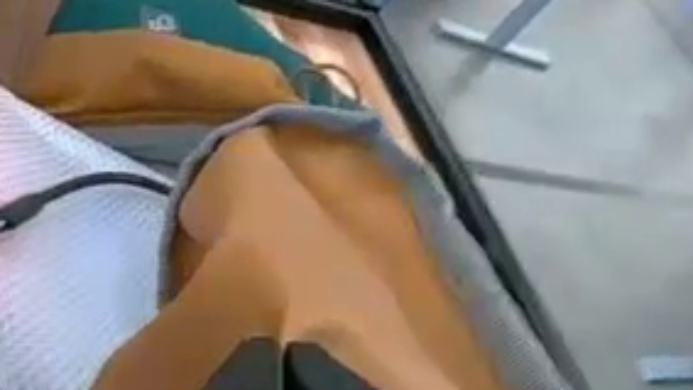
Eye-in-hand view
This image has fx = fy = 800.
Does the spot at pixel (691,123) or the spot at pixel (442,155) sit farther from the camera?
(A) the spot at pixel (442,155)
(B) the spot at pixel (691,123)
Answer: B
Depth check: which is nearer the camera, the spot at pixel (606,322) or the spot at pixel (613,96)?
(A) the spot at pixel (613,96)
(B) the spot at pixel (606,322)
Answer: B
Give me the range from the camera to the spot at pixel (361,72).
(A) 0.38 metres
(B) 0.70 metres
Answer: B
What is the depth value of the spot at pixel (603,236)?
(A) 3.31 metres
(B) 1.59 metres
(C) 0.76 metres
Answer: A
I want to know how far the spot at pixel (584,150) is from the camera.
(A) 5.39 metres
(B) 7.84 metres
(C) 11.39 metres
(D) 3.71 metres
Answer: D
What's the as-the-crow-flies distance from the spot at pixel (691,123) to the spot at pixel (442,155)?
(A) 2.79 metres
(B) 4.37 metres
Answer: B
